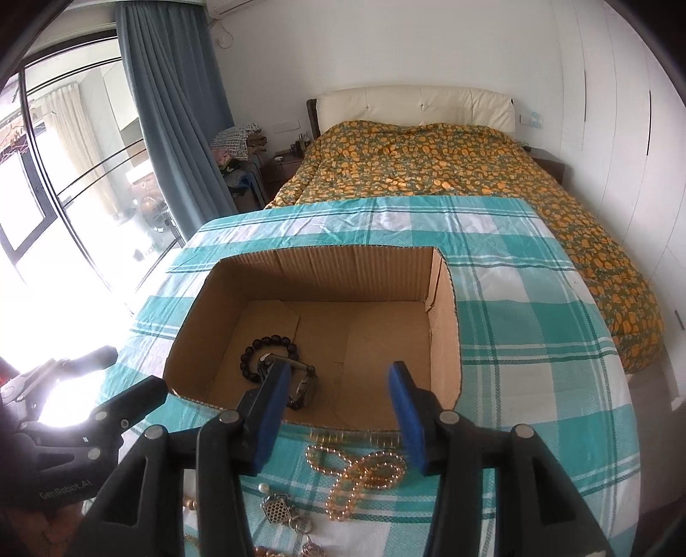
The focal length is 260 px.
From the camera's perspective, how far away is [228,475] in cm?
5.2

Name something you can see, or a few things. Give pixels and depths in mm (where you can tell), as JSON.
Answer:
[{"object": "open cardboard box", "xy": [441, 308], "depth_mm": 268}, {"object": "black wristwatch", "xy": [302, 385], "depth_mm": 272}, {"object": "black bead bracelet", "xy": [253, 347]}, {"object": "small pendant", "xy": [276, 508], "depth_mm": 188}, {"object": "gold bead chain", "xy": [364, 475]}]

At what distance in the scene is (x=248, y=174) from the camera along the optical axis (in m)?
1.983

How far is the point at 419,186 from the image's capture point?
122.8 cm

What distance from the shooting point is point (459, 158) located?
1.451 m

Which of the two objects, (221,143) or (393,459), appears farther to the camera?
(221,143)

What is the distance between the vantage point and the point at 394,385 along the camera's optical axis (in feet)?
0.363

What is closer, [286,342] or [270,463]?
[270,463]

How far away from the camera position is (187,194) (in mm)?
1436

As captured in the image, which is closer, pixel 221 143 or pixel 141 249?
pixel 221 143

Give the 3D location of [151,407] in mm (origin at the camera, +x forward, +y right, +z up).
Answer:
(108, -102, -60)

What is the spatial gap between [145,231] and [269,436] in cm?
296.1

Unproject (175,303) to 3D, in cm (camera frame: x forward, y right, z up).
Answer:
(45.0, -32.0, -1.3)

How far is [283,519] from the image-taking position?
179 mm

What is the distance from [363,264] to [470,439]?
0.264m

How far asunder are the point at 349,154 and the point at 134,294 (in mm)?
1793

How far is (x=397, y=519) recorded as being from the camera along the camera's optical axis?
0.173 m

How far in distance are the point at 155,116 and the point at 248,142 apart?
0.956 meters
